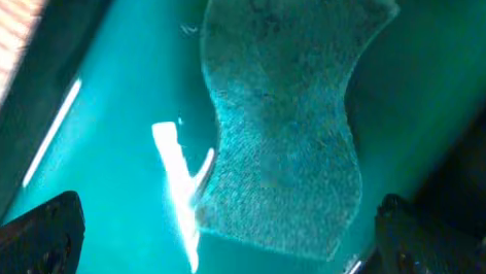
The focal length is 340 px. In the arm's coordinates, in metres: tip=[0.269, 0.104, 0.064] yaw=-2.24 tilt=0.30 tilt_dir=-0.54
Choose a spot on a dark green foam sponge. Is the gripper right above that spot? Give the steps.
Dark green foam sponge: at (263, 178)
Where the gripper would land: (233, 150)
Gap right in the image ≈ 0.014 m
Gap up in the image ≈ -0.012 m
Image right, in the arm's axes = (cos(yaw), sin(yaw)) = (cos(-2.24), sin(-2.24)) = (-0.620, -0.784)
Image up, in the arm's axes = (-sin(yaw), cos(yaw)) = (0.784, -0.620)
Move = gap right * image right + gap up * image up = 0.014 * (-0.620, -0.784) + (-0.012) * (0.784, -0.620) = (-0.018, -0.004) m
Target = tip + move = (0.269, 0.104) + (-0.018, -0.004) = (0.251, 0.100) m
Distance to move = sqrt((-0.018)^2 + (-0.004)^2) = 0.018 m
Lined up (within 0.02 m)? 0.018 < 0.02, so yes
